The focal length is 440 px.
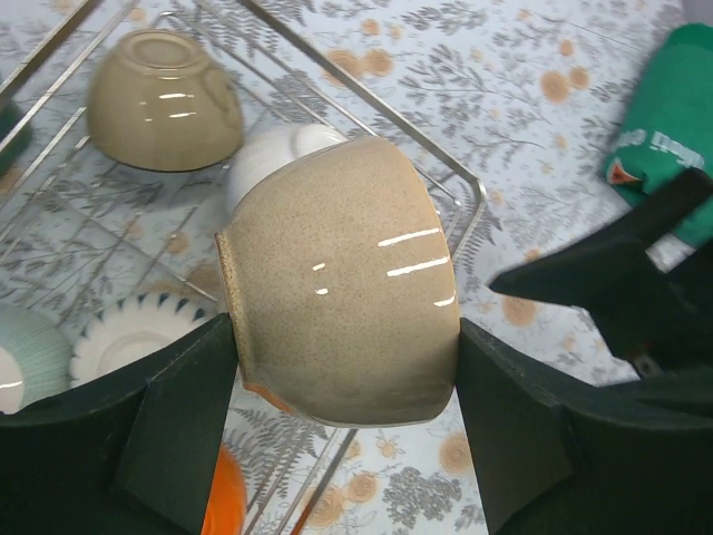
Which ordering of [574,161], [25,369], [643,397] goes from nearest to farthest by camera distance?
1. [643,397]
2. [25,369]
3. [574,161]

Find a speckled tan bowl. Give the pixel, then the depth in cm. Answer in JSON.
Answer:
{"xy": [340, 279], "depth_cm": 12.9}

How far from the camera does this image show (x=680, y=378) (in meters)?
0.184

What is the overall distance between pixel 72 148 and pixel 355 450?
14.58 inches

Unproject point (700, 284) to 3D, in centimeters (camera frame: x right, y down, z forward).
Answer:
(19.1, 0.7, 23.4)

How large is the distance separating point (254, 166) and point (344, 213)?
7.51 inches

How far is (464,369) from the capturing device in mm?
130

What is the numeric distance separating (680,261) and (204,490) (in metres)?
0.267

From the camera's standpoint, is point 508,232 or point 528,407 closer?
point 528,407

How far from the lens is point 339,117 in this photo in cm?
43.6

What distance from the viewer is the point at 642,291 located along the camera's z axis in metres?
0.251

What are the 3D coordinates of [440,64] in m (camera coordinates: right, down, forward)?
(0.101, -0.225, 0.472)

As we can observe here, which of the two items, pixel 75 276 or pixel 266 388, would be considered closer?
pixel 266 388

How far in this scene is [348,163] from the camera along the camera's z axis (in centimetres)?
14.9

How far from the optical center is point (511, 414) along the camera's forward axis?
92 mm

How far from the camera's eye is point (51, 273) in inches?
14.03

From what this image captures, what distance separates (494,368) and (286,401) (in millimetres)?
69

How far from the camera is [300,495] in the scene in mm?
401
